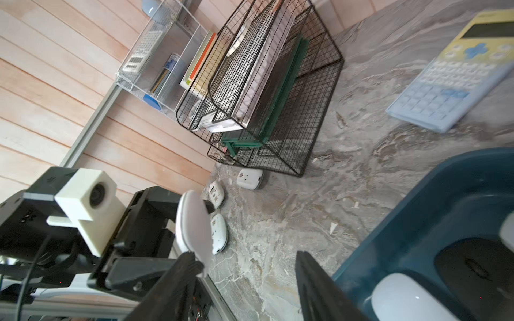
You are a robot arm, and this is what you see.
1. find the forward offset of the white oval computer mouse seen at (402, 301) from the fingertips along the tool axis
It's 42 mm.
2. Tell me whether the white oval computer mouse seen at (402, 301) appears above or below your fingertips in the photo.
In the photo, the white oval computer mouse seen at (402, 301) is below the fingertips.
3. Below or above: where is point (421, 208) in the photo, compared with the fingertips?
Point (421, 208) appears above the fingertips in the photo.
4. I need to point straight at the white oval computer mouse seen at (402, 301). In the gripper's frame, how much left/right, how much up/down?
It's 159 mm right and 116 mm down.
